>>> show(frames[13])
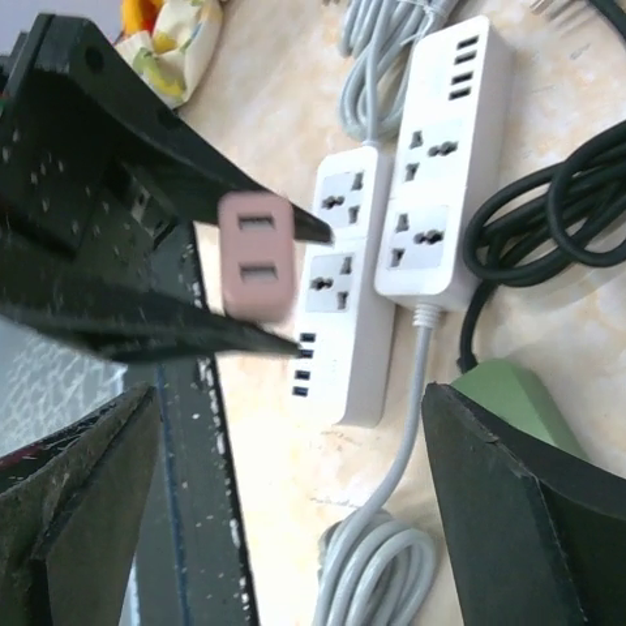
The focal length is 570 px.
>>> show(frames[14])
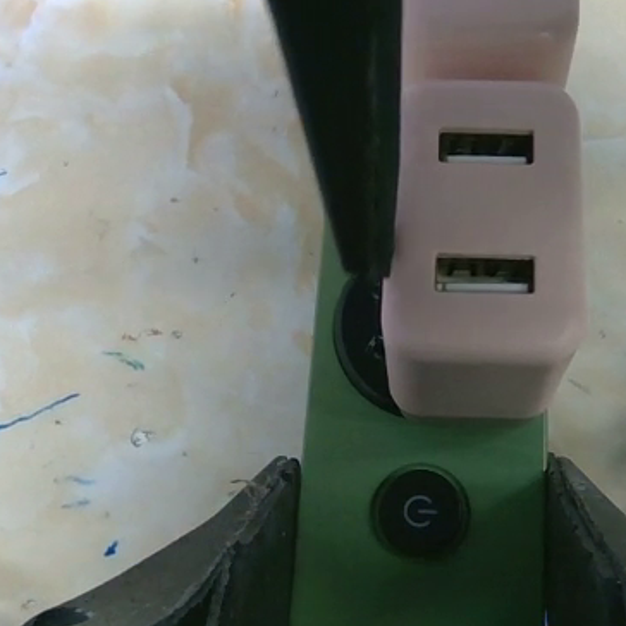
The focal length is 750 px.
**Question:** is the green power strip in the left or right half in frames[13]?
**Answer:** right

